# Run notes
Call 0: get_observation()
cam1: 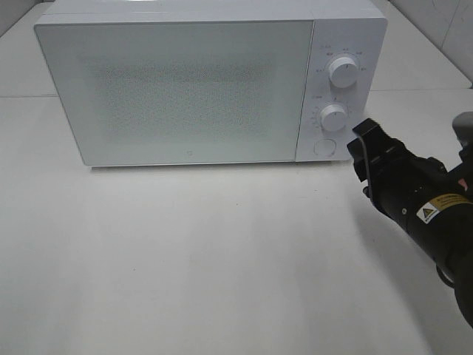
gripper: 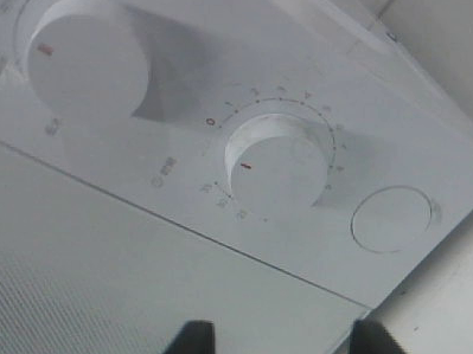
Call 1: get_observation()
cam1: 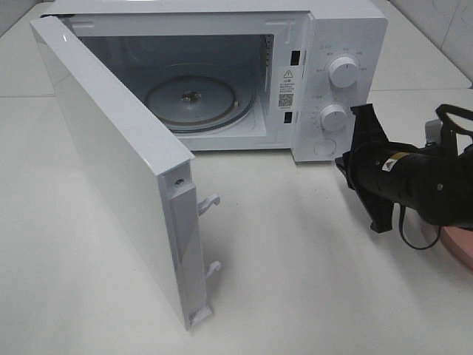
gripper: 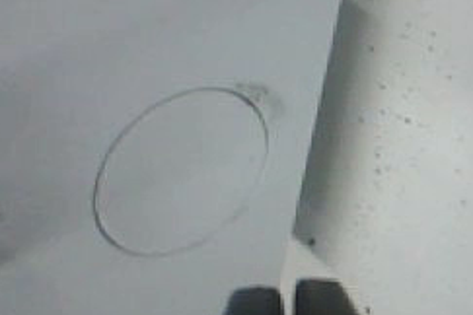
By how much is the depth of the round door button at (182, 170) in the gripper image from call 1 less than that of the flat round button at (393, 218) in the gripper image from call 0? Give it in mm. 73 mm
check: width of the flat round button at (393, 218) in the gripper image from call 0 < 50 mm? yes
